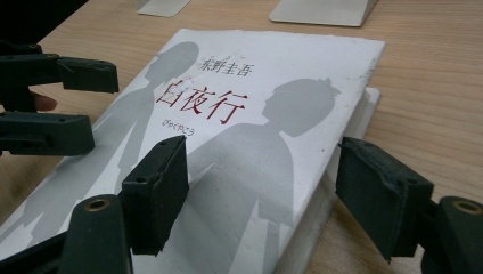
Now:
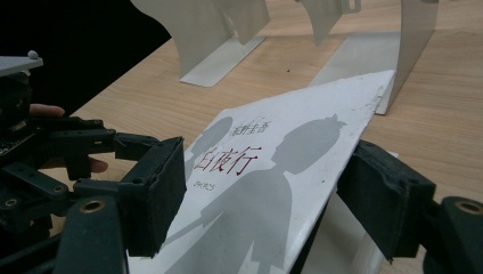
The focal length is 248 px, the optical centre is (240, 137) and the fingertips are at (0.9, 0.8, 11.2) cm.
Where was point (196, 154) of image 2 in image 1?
[154, 83]
